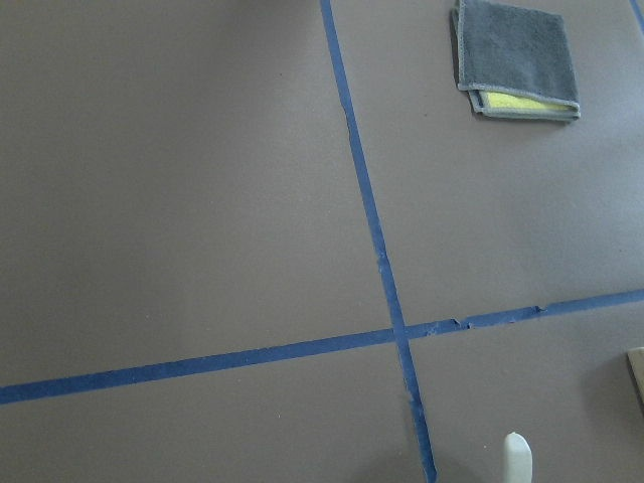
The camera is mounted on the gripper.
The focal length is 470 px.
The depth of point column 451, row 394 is 341 mm.
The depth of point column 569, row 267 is 406 mm.
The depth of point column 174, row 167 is 338 mm.
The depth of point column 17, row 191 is 304 mm.
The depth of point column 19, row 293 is 286 mm.
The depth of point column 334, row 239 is 354 mm.
